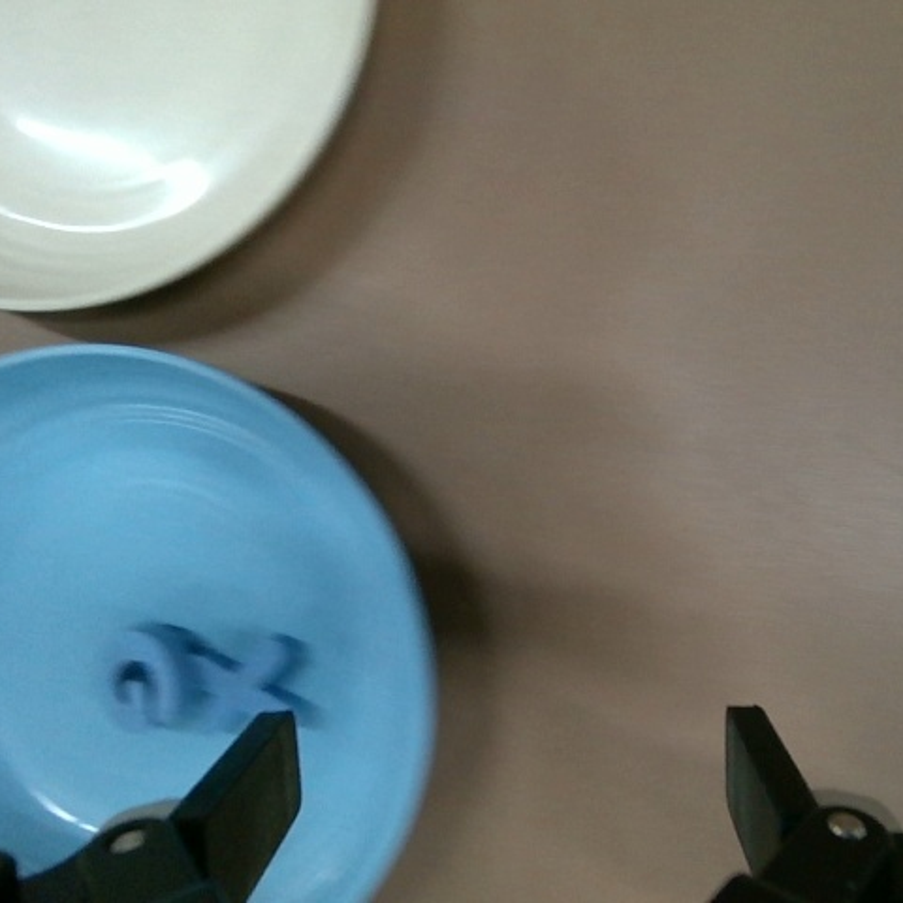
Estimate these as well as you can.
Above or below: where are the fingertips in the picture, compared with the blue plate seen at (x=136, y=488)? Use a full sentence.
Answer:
The fingertips appear below the blue plate seen at (x=136, y=488) in the picture.
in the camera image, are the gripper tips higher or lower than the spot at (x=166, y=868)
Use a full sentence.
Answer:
In the camera image, the gripper tips appear higher than the spot at (x=166, y=868).
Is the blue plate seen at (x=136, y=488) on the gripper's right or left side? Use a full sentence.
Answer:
The blue plate seen at (x=136, y=488) is positioned to the gripper's left.
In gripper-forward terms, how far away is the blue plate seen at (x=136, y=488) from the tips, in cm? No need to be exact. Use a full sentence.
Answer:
Only counting the approach direction, the blue plate seen at (x=136, y=488) is forward of the fingertip plane by 7 cm.
